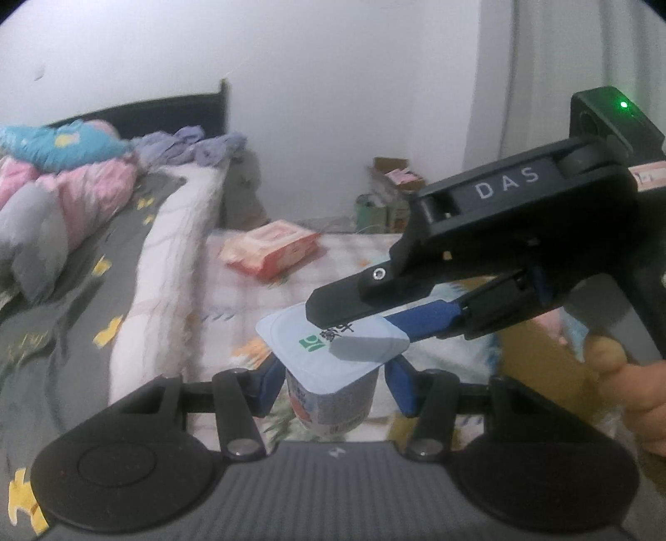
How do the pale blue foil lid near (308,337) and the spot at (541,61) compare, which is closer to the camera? The pale blue foil lid near (308,337)
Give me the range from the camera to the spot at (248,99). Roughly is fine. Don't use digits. One hundred sixty-three centimetres
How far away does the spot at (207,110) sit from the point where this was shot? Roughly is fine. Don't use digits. One hundred fifty-six centimetres
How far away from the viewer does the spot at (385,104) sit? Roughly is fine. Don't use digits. One hundred eighty-five centimetres
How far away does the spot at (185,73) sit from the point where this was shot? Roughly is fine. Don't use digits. One hundred forty-three centimetres
